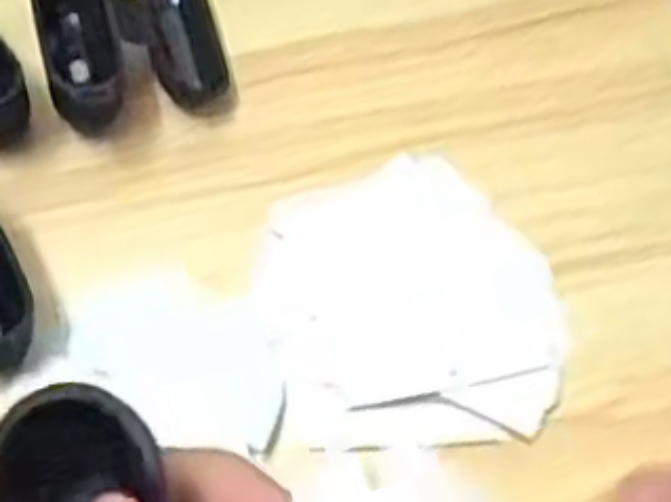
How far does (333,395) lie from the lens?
1.242ft

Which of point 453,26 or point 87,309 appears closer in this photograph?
point 87,309

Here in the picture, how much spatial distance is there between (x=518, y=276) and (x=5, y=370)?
0.173 m

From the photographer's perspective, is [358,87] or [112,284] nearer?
[112,284]

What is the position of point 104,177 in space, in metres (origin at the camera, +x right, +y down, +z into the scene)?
(-0.082, -0.026, 0.413)

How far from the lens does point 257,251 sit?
0.407 metres

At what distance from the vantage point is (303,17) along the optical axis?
442mm

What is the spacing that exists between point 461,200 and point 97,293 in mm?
130

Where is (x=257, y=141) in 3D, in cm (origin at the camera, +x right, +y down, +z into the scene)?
(-2.8, -4.0, 42.6)

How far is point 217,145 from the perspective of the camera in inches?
16.67

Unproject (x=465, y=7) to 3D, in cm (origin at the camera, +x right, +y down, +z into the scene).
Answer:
(4.8, -9.0, 44.2)

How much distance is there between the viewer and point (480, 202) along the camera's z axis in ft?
1.365

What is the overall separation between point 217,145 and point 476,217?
95mm

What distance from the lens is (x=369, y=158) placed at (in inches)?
16.78

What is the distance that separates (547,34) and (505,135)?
43mm

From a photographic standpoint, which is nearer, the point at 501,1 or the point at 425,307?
the point at 425,307

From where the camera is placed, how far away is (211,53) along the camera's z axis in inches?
16.90

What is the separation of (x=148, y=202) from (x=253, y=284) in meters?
0.049

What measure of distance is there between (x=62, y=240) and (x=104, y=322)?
1.41 inches

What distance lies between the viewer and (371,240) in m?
0.410

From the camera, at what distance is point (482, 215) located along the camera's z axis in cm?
41.3
